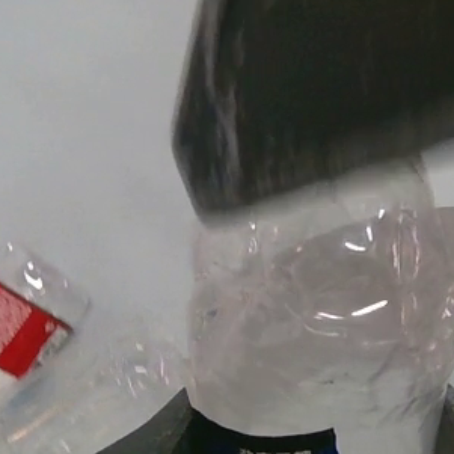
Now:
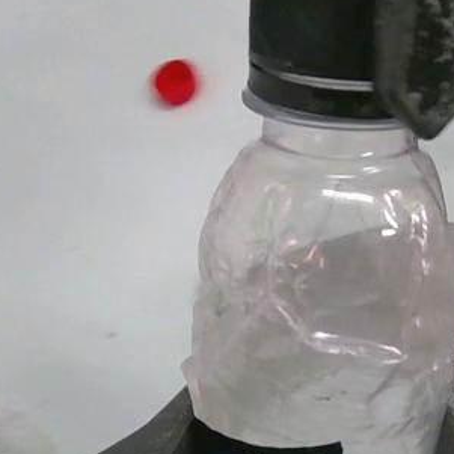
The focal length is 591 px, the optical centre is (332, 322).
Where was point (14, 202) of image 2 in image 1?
hidden
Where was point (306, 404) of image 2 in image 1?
moved
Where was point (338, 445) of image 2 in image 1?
moved
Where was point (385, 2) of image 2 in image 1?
moved
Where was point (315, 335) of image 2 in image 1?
moved
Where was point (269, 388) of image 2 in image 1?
moved
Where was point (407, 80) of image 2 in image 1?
moved
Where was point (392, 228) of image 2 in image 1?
moved
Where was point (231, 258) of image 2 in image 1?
moved
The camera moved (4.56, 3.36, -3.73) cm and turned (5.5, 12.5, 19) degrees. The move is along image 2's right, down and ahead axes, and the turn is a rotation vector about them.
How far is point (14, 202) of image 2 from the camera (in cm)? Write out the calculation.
In image 1: hidden, so can't triangulate
Depth: about 40.1 cm
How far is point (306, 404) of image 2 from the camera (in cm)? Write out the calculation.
In image 1: it moved, so can't triangulate
Depth: about 10.2 cm
